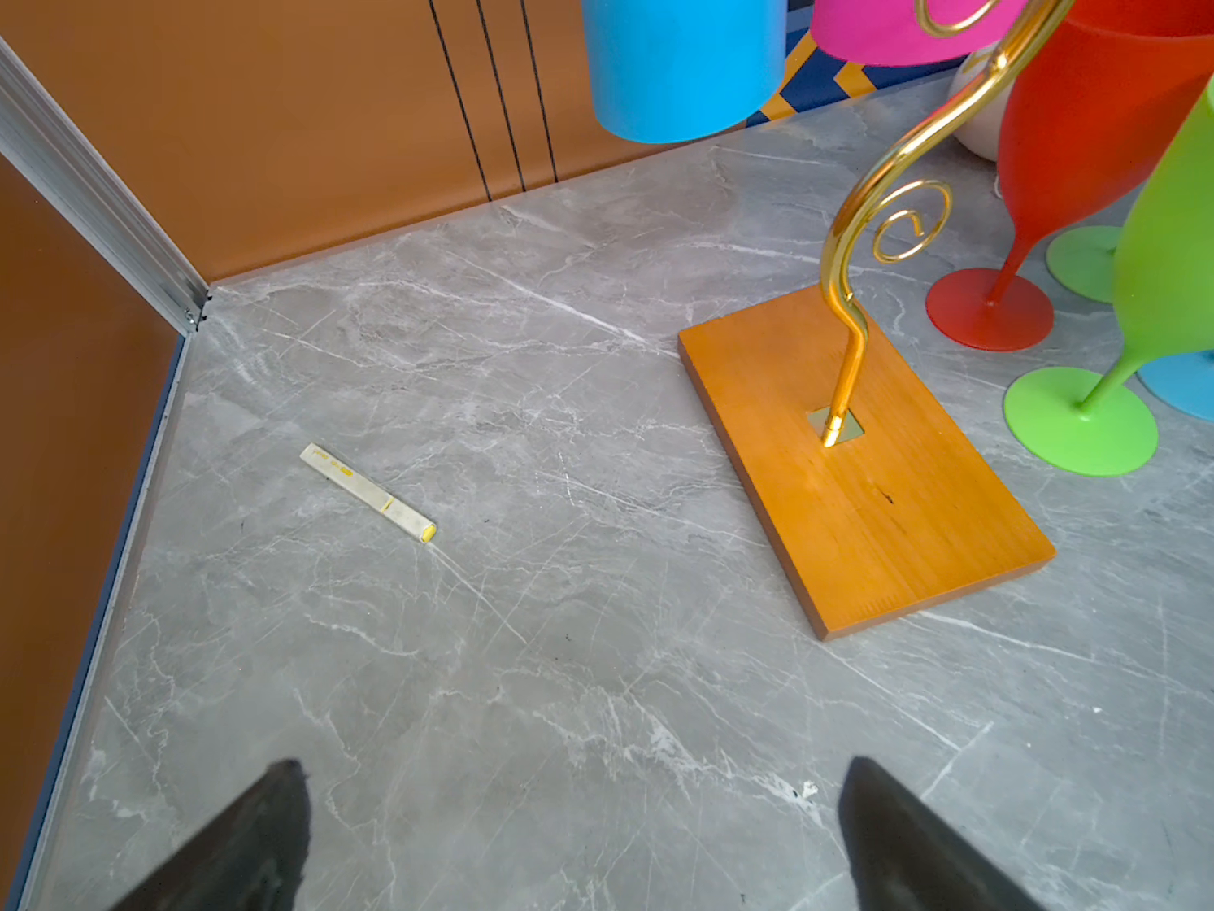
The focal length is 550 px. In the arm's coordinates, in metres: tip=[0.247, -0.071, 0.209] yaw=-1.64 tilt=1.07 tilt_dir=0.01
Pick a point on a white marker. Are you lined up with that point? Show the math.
White marker: pixel (315, 455)
Where the gripper would land, going straight down: (637, 845)
Gap right in the picture ≈ -0.219 m
Gap up in the picture ≈ 0.231 m
Picture right, in the arm's axes = (cos(yaw), sin(yaw)) = (cos(-1.64), sin(-1.64)) = (-0.069, -0.998)
Picture up, in the arm's axes = (-sin(yaw), cos(yaw)) = (0.998, -0.069)
Move = gap right * picture right + gap up * picture up = -0.219 * (-0.069, -0.998) + 0.231 * (0.998, -0.069) = (0.246, 0.203) m
Goal = tip + move = (0.247, -0.071) + (0.246, 0.203) = (0.493, 0.132) m
Distance to move = sqrt(0.246^2 + 0.203^2) = 0.319 m
Lined up (within 0.02 m)? 0.319 >= 0.02, so no
